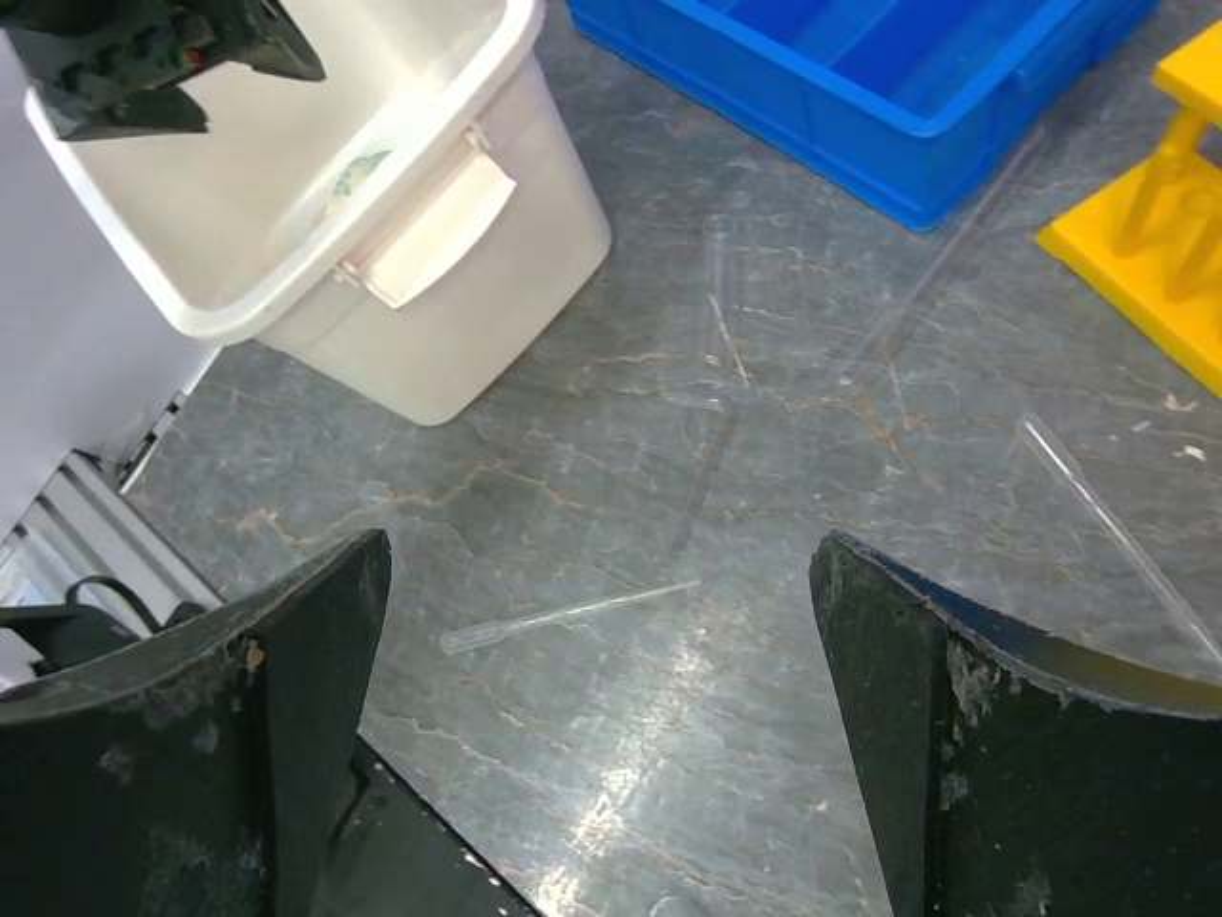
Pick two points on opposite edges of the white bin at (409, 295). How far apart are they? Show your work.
Real size: about 22.2 cm
Edge pixels: (148, 290), (568, 138)
Apparent size = sqrt((568 - 148)^2 + (290 - 138)^2) = 447 px
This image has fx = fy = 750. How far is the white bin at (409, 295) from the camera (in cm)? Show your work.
Distance from the camera = focal length * real size / apparent size = 750 * 22.2 / 447 = 37.2 cm
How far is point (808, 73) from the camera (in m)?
0.38
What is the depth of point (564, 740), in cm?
39.3
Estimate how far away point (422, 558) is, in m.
0.46
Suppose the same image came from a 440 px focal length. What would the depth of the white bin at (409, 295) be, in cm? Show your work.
Distance from the camera = focal length * real size / apparent size = 440 * 22.2 / 447 = 21.9 cm
